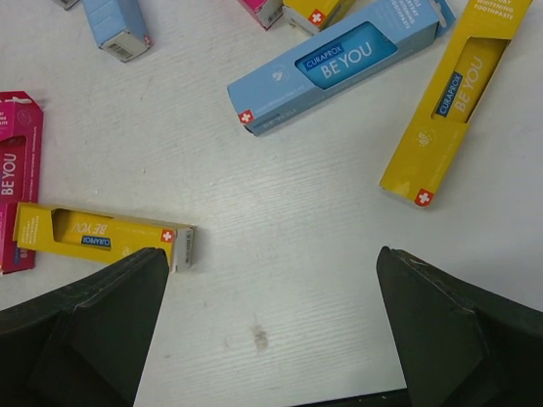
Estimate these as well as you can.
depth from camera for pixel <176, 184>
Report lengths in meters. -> 0.341 meters.
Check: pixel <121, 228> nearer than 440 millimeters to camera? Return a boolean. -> True
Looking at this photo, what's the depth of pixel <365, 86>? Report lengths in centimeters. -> 30.3 centimeters.
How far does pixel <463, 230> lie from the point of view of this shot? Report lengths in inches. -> 11.0 inches.
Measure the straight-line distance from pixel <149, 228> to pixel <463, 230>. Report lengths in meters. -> 0.239 meters.
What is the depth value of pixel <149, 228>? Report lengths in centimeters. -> 30.7 centimeters.
